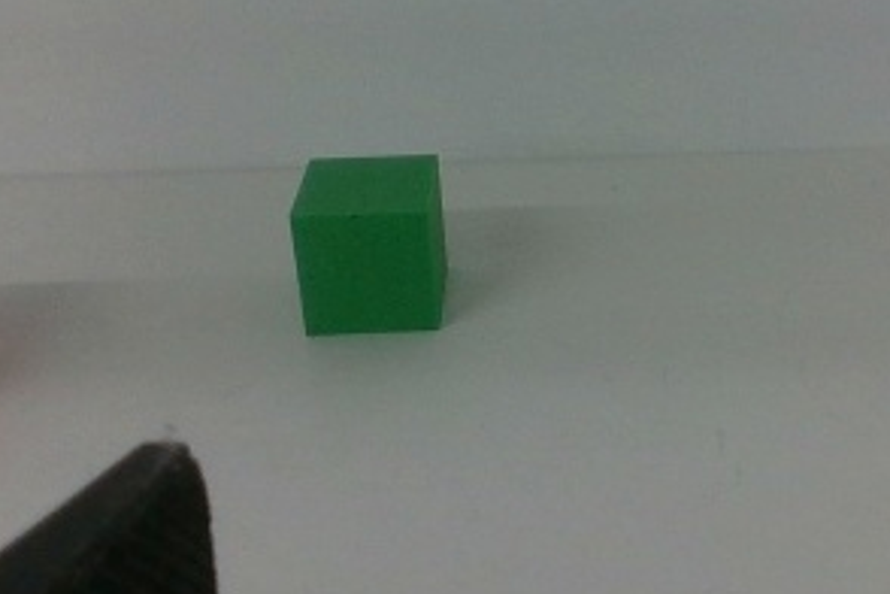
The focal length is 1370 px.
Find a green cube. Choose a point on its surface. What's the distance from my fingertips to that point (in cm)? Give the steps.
Where the fingertips would meet: pixel (634, 544), depth ~ 11.9 cm
Green cube: pixel (370, 246), depth ~ 49.7 cm
Ahead = object depth - fingertip depth = 49.7 - 11.9 = 37.8 cm
Right of the fingertips ~ -7.5 cm
Down from the fingertips ~ -0.7 cm
Distance = sqrt(ahead**2 + right**2 + down**2) = sqrt(37.8**2 + (-7.5)**2 + (-0.7)**2) = 38.5 cm
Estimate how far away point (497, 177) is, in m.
0.639
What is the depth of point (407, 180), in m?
0.512
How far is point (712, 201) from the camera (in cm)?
61.6
